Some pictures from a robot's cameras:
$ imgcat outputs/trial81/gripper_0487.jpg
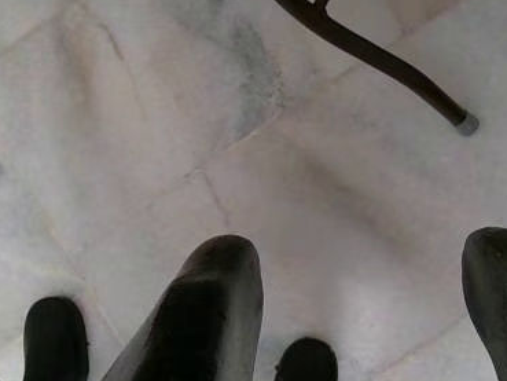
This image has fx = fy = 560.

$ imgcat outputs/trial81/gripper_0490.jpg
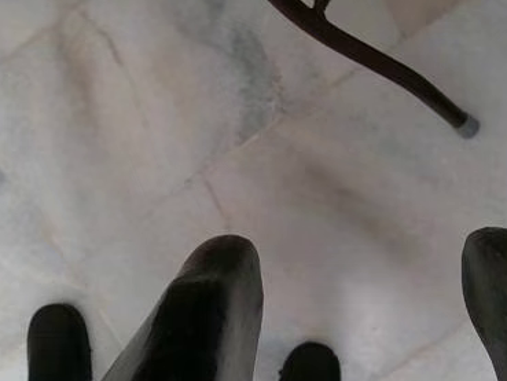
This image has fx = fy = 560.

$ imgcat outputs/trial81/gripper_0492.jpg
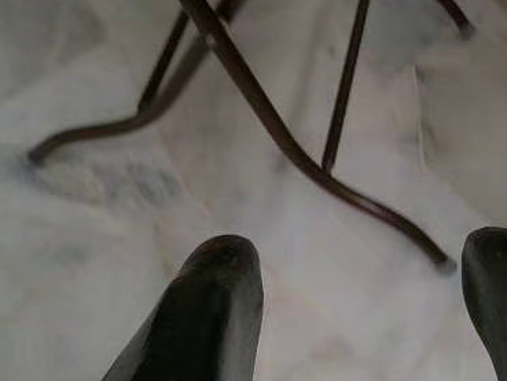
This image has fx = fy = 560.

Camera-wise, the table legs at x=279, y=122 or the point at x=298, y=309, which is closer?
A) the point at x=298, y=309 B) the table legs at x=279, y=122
B
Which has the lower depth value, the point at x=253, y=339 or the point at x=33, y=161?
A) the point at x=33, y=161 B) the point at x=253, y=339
B
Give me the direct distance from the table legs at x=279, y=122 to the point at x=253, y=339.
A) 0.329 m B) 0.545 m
B
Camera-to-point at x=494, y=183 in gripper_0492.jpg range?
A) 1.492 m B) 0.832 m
B
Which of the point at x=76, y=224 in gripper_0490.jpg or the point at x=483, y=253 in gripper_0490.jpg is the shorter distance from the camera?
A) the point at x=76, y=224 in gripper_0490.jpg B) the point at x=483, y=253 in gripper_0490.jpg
B
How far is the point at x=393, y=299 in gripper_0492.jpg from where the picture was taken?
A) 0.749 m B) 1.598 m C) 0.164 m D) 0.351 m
A
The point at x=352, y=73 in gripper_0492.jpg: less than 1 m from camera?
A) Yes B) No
A
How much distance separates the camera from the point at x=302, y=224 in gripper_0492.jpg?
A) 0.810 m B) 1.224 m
A
